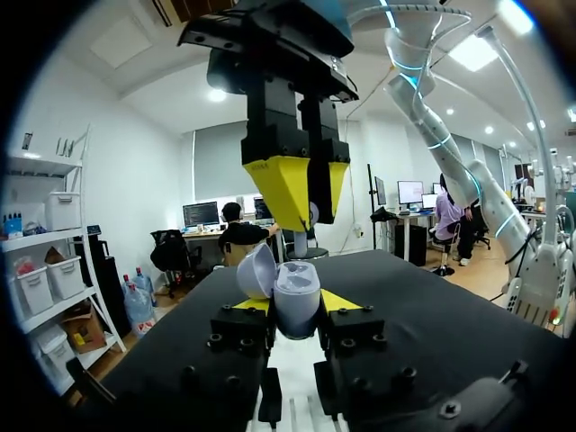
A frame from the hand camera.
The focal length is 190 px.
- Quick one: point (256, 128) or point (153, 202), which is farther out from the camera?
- Of point (153, 202) and point (256, 128), the more remote from the camera is point (153, 202).
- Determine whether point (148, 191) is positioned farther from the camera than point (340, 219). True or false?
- false
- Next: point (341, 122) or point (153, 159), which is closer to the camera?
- Checking point (341, 122) against point (153, 159), the one with less depth is point (153, 159).
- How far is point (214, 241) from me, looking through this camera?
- Seen from the camera, point (214, 241) lies at a depth of 266 cm.
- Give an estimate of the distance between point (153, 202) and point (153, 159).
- Straight-line distance, point (153, 202) to point (153, 159): 64 cm.
